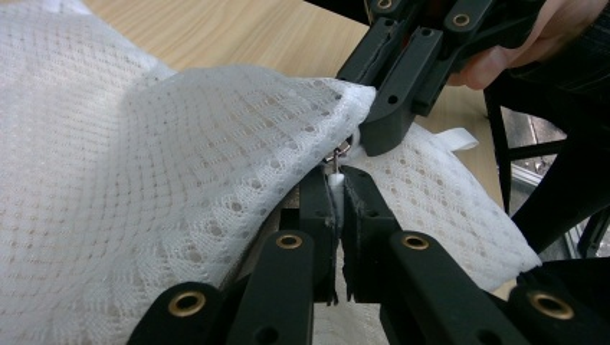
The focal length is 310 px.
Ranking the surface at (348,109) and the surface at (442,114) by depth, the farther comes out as the surface at (442,114).
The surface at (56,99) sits 178 mm from the camera.
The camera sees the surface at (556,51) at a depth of 196 mm.
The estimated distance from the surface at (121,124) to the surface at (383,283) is 171 mm.
